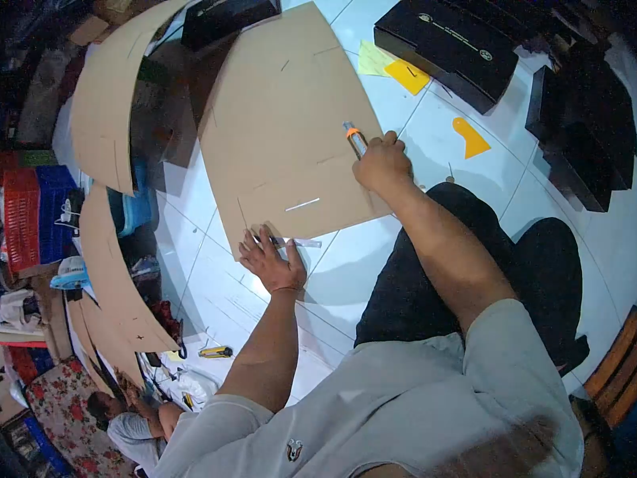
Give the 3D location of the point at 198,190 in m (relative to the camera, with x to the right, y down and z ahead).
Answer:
(-0.325, -0.133, 0.602)

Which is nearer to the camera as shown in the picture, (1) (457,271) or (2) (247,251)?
(1) (457,271)

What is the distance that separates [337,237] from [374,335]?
227mm

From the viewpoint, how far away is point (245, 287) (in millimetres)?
612

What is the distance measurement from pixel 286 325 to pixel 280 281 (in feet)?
0.365

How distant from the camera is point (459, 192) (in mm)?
405

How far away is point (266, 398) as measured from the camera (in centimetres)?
29.9

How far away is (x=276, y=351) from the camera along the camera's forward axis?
0.380 m

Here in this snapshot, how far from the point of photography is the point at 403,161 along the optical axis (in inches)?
15.90

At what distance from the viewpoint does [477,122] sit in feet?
1.405

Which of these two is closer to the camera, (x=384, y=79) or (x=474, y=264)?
(x=474, y=264)

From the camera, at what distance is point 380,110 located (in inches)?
18.79

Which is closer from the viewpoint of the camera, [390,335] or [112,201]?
[390,335]

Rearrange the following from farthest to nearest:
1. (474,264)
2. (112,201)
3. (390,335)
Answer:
(112,201) > (390,335) > (474,264)

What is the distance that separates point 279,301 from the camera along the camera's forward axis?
50.8 centimetres

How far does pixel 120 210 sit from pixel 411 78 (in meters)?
0.816

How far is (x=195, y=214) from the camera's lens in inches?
24.10

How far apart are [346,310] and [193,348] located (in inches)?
21.39

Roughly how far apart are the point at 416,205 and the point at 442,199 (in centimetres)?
10.9

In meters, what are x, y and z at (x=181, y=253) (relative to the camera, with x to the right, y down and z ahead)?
(-0.404, 0.041, 0.645)

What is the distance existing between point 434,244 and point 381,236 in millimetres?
190

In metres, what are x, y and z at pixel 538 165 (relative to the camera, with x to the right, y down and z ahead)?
(0.539, -0.185, 0.398)

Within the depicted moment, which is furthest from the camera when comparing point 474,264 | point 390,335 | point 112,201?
point 112,201
